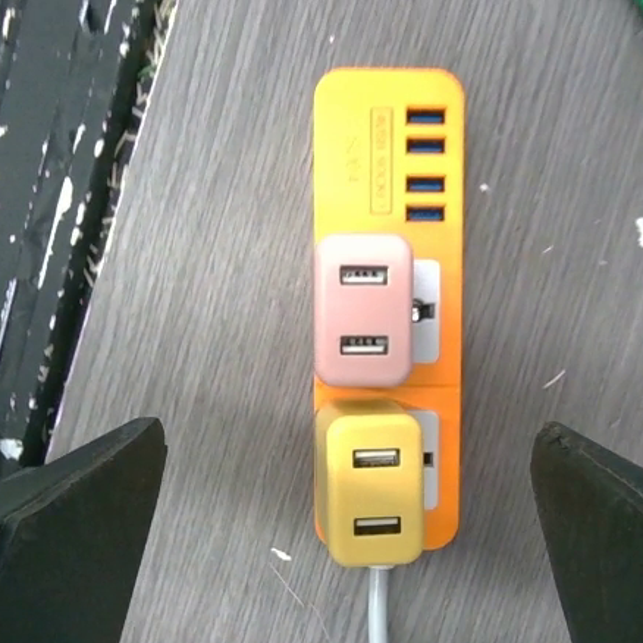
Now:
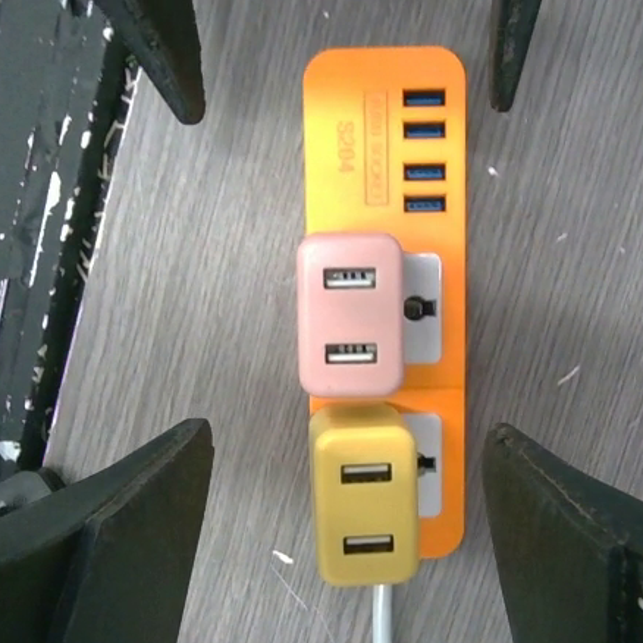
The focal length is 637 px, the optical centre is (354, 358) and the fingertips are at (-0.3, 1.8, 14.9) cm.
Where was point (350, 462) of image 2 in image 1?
[361, 447]
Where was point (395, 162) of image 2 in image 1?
[398, 174]
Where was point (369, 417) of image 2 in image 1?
[377, 408]
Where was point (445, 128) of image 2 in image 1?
[445, 144]
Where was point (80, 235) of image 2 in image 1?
[88, 240]
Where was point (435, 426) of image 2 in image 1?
[433, 423]
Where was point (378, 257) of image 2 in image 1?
[389, 257]
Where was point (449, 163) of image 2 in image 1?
[448, 177]
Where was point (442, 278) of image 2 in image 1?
[440, 283]
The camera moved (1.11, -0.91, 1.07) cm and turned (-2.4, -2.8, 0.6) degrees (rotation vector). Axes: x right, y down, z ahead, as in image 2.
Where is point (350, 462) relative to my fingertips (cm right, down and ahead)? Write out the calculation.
Same point in image 1: (361, 447)
Lens distortion: small
Corrected for the turn = (361, 447) rotated by (2.4, 2.8, -0.6) degrees = (393, 420)
Parallax in x = 393 - 350 = 43 px
Pixels from centre = 393 - 354 = 39 px
Depth = (focal length · move right - pixels from centre · move ahead) / parallax = (637 · 1.11 - 39 · 1.07) / 43 = (707.07 - 41.73) / 43 = 665.34 / 43 = 15.5 cm
Right of the camera = (x - centre x) · depth / focal length = (350 - 354) · 15.5 / 637 = -0.1 cm
Down from the camera = (y - centre y) · depth / focal length = (462 - 358) · 15.5 / 637 = 2.5 cm
Offset = (right, down, depth) - fingertips = (-0.1, 2.5, 15.5) - (-0.3, 1.8, 14.9) = (0.2, 0.7, 0.6) cm
Between the fingers? yes
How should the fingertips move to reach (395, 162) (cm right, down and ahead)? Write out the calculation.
Same point in image 1: (398, 174)
Lens distortion: small
Corrected for the turn = (398, 174) rotated by (2.4, 2.8, -0.6) degrees = (428, 143)
Parallax in x = 428 - 395 = 33 px
Pixels from centre = 428 - 354 = 74 px
Depth = (focal length · move right - pixels from centre · move ahead) / parallax = (637 · 1.11 - 74 · 1.07) / 33 = (707.07 - 79.18) / 33 = 627.89 / 33 = 19.0 cm
Right of the camera = (x - centre x) · depth / focal length = (395 - 354) · 19.0 / 637 = 1.2 cm
Down from the camera = (y - centre y) · depth / focal length = (162 - 358) · 19.0 / 637 = -5.8 cm
Offset = (right, down, depth) - fingertips = (1.2, -5.8, 19.0) - (-0.3, 1.8, 14.9) = (1.5, -7.6, 4.1) cm
Between the fingers? no
